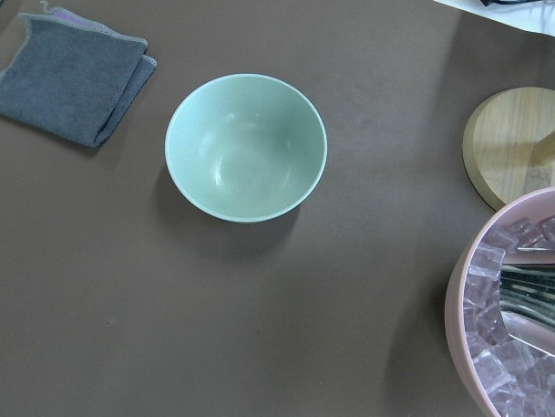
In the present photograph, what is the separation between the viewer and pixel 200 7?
45.1 centimetres

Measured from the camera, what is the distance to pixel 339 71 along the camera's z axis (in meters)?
0.436

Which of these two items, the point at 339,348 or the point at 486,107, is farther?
the point at 486,107

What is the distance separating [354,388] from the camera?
350 mm

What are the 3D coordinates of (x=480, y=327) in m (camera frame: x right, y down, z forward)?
(0.148, 0.086, 0.309)

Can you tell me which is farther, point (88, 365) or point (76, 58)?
point (76, 58)

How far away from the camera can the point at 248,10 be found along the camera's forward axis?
1.485 feet

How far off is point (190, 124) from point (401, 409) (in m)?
0.296

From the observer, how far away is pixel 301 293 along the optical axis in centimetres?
37.0

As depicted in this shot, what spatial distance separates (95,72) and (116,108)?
0.145 feet

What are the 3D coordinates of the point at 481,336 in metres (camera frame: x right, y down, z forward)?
(0.147, 0.092, 0.306)

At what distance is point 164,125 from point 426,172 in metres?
0.258

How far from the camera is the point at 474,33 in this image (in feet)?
1.495

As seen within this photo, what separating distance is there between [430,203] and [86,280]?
31.9 cm

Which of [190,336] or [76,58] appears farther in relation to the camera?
[76,58]

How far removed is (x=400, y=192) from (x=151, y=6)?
0.326 m

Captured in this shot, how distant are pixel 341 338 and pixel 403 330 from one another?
0.054 metres

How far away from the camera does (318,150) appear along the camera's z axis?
0.358m

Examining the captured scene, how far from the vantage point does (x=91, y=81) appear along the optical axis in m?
0.410

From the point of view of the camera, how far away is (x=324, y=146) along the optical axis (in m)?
0.350

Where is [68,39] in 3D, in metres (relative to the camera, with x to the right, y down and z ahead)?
(-0.212, -0.171, 0.423)
